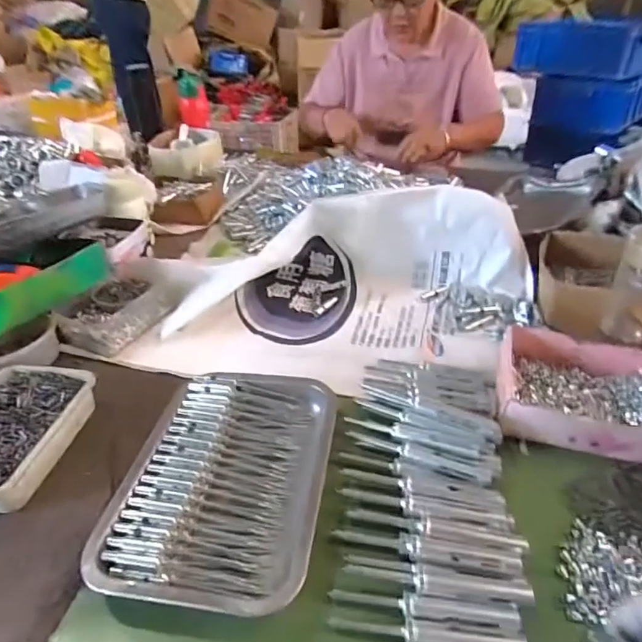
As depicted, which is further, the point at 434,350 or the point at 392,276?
the point at 392,276

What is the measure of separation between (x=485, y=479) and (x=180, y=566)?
0.939ft

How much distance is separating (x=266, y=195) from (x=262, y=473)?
63.8 cm

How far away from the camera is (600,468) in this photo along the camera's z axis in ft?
1.559

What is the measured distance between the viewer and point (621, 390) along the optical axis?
54.1cm

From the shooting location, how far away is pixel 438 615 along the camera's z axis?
1.219 feet

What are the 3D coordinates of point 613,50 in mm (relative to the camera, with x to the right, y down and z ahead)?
(863, -798, 1393)

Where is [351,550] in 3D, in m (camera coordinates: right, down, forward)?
(0.027, 0.204, 0.419)

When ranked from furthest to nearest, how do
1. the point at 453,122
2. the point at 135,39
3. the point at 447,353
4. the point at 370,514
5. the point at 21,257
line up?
the point at 135,39
the point at 453,122
the point at 21,257
the point at 447,353
the point at 370,514

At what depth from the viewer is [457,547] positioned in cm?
39.7

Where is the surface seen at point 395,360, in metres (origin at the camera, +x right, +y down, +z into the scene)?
(0.098, 0.051, 0.620)

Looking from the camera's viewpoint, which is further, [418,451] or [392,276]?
[392,276]

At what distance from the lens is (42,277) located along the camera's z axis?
25.98 inches

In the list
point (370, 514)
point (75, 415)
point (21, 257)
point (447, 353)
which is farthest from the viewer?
point (21, 257)

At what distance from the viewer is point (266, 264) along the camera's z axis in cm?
68.2

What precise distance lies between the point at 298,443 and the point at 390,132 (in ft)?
3.668

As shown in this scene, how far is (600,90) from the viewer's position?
4.801 ft

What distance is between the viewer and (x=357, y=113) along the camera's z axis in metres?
1.365

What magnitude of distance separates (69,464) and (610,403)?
23.56 inches

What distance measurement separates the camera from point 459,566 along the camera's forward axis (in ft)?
1.276

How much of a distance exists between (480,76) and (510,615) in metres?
1.246

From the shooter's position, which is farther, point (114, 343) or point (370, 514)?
point (114, 343)

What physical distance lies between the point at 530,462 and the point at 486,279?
0.329m
